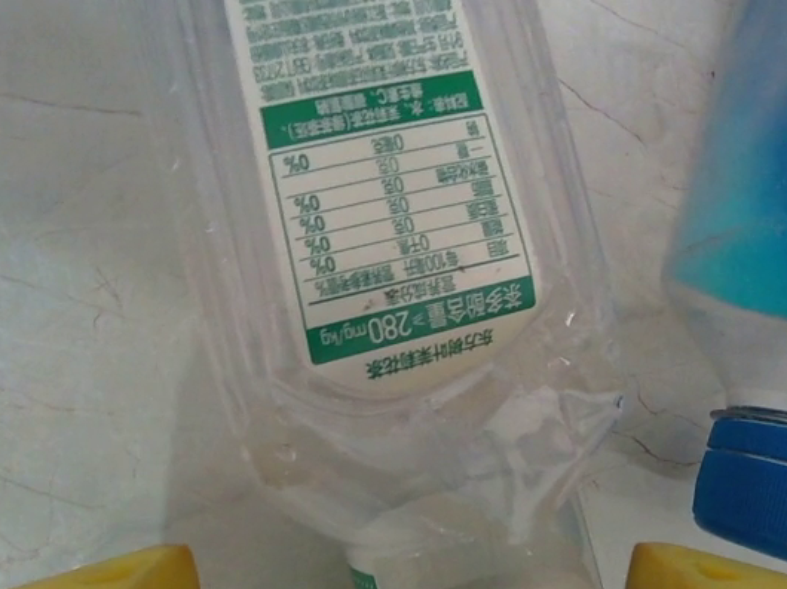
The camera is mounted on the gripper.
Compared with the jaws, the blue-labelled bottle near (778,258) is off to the right.
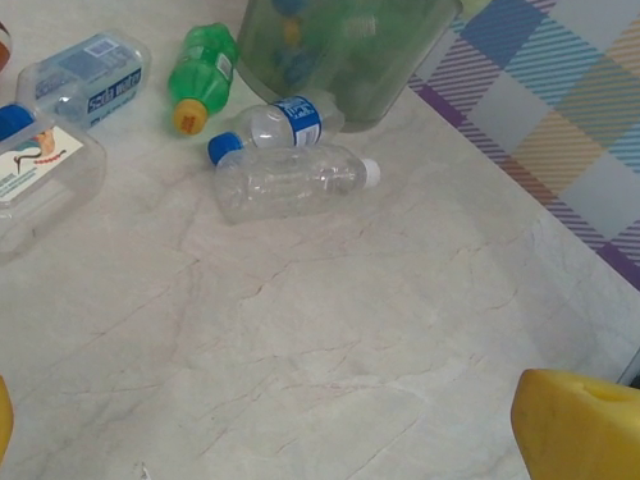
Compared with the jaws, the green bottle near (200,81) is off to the left.
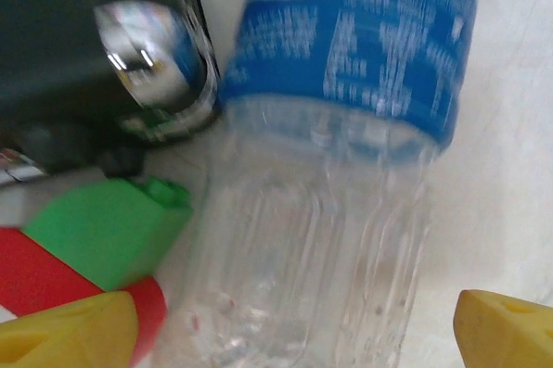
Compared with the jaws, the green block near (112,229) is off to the left.
